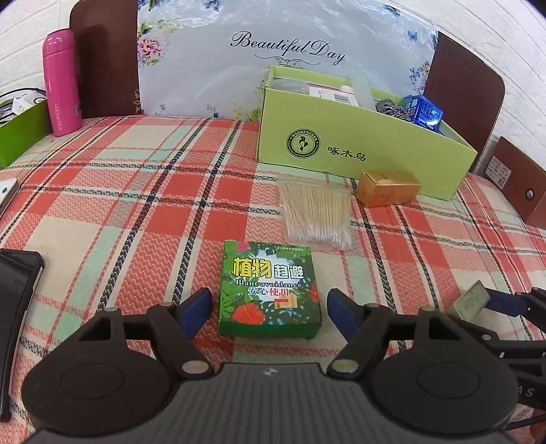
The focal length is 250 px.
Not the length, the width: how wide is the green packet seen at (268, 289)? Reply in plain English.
56 millimetres, roughly.
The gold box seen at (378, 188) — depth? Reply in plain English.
232 millimetres from the camera.
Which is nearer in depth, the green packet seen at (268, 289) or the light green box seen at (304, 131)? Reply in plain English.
The green packet is nearer.
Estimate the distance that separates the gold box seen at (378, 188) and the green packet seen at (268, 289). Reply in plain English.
Best guess: 159 millimetres.
